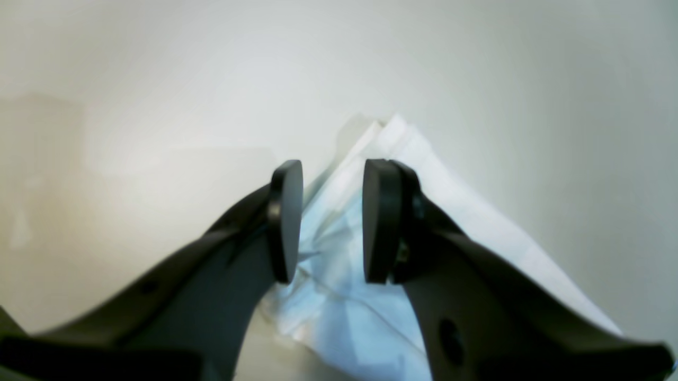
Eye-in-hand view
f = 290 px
(1) Estimate the camera's range to the surface at (426, 66). A rough figure will do. Spell it out.
Solution: one hundred ninety-five millimetres
(2) distance the surface at (495, 29) and the surface at (426, 66)
A rough figure will do. Spell it out.
Solution: sixty-five millimetres
(3) Say whether the surface at (493, 204) sits closer to the lens than the surface at (660, 113) does. Write 1 for yes and 0 for no.
Solution: 1
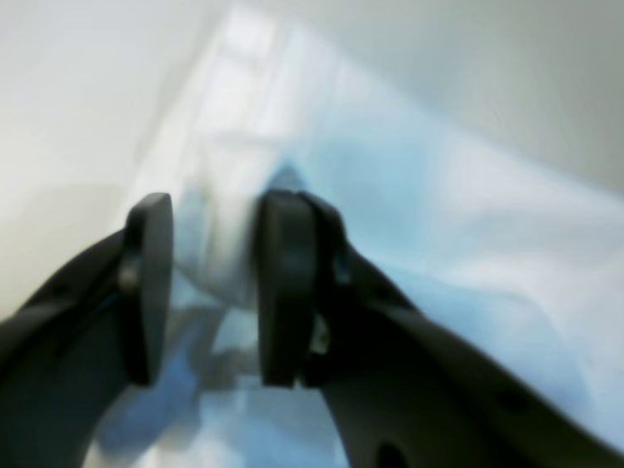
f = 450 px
(4) Estimate the camera's range to the surface at (180, 55). A rough figure will do. Spell it out.
Solution: one hundred twenty-two millimetres
(5) distance the surface at (3, 252) and the surface at (180, 55)
A rough figure will do. Spell it out.
Solution: seventy-three millimetres
(6) Say whether the surface at (108, 307) sits closer to the lens than the surface at (3, 252) does. Write 1 for yes and 0 for no.
Solution: 1
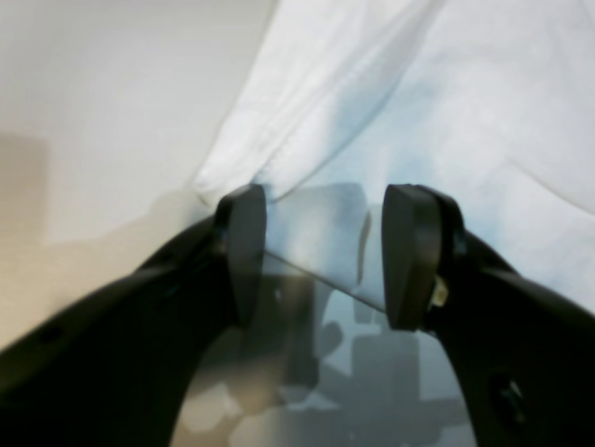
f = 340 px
(7) Estimate the camera's range to the surface at (155, 232). A rough figure will do. Spell it out.
Solution: one hundred twelve millimetres
(8) distance the surface at (57, 134) and the surface at (4, 204)
A rough figure will do. Spell it out.
Solution: twenty-four millimetres
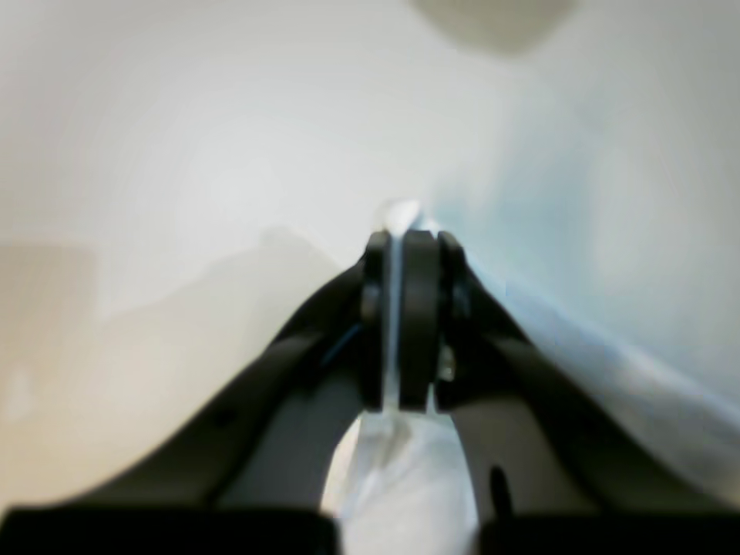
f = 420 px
(9) Estimate the camera's range to the surface at (407, 185). A rough figure will do. Spell it out.
Solution: one hundred ninety-four millimetres
(10) distance the surface at (546, 119) and the surface at (569, 58)
A rough figure will do. Spell it out.
Solution: thirty-eight millimetres
